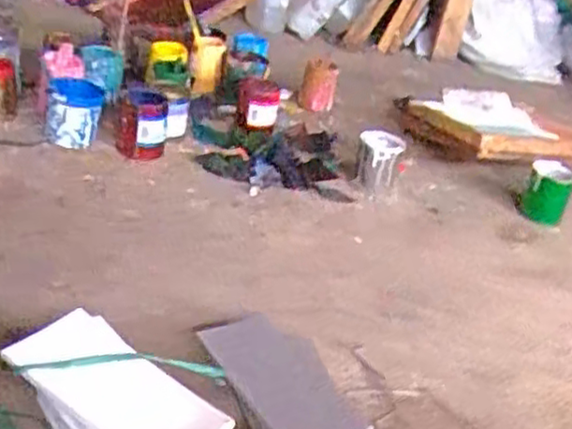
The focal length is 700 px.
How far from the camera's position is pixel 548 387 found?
1.145 metres

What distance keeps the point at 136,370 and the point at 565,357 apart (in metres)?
0.764

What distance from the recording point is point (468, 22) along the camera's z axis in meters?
2.380

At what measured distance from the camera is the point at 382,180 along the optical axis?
62.94 inches

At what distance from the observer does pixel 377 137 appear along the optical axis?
1596mm

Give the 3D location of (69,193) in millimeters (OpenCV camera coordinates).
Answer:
(-438, -43, 1443)

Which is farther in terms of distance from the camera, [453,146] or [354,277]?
[453,146]

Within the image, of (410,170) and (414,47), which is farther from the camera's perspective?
(414,47)

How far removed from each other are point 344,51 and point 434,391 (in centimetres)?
154.4

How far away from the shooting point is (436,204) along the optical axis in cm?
162.7

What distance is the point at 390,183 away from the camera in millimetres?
1609

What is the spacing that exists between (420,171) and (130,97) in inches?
26.60

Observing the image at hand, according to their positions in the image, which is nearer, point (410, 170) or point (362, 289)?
point (362, 289)

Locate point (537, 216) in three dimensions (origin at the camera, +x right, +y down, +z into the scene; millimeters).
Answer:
(579, 5, 1599)

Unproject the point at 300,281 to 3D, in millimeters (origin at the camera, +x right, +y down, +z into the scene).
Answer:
(29, 128, 1344)

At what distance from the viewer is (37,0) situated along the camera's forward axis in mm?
2243

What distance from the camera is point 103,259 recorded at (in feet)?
4.541

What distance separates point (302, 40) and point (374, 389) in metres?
1.596

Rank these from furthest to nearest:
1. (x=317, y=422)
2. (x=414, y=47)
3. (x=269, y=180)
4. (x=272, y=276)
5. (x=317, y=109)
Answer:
1. (x=414, y=47)
2. (x=317, y=109)
3. (x=269, y=180)
4. (x=272, y=276)
5. (x=317, y=422)

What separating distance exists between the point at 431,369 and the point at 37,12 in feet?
5.871

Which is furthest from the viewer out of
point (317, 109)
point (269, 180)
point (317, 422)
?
point (317, 109)

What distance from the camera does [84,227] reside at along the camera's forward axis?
1.404 m

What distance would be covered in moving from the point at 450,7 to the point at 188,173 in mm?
1249
